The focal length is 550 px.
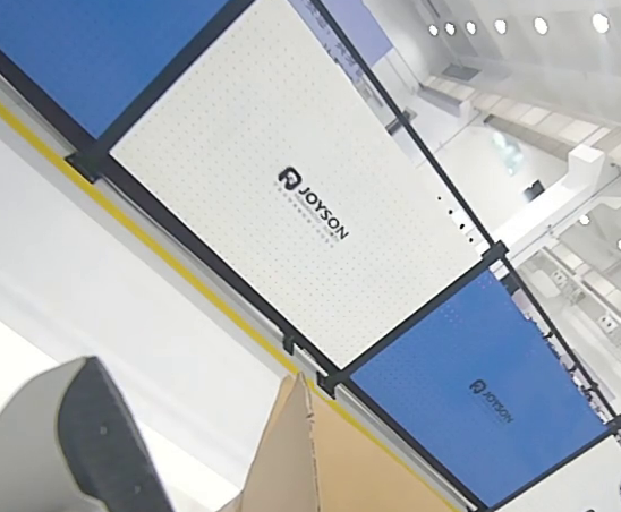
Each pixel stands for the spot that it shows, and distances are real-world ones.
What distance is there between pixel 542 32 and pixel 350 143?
22.132 ft

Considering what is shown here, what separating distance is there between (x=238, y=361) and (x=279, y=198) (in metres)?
0.720

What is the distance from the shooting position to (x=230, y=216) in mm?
2478

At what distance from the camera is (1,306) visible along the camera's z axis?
1556 millimetres

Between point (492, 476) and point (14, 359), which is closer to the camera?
point (14, 359)

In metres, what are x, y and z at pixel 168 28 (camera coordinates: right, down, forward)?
(-0.518, -0.826, 2.269)

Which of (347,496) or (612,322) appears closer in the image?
(347,496)

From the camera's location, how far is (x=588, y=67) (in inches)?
292.05

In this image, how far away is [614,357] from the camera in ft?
20.775

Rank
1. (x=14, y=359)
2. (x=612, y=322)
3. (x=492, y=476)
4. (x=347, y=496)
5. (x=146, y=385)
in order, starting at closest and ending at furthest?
(x=347, y=496) < (x=14, y=359) < (x=146, y=385) < (x=492, y=476) < (x=612, y=322)

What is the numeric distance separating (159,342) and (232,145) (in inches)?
34.38

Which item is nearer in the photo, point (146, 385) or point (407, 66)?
point (146, 385)

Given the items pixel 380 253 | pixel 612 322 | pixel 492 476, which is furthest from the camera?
pixel 612 322

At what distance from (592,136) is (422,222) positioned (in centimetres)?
595.2

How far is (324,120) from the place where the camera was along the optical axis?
7.724ft

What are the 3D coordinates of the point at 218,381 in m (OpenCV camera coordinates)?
(-0.357, 0.478, 2.101)

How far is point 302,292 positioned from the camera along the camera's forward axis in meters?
2.615

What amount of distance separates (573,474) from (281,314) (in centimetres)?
211.9

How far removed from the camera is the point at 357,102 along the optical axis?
7.657ft

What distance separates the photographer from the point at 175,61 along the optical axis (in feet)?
7.542

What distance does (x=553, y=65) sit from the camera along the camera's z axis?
7.938m

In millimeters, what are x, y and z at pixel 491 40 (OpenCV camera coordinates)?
(2579, -3067, 8163)

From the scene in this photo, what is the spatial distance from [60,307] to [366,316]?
1.400 m
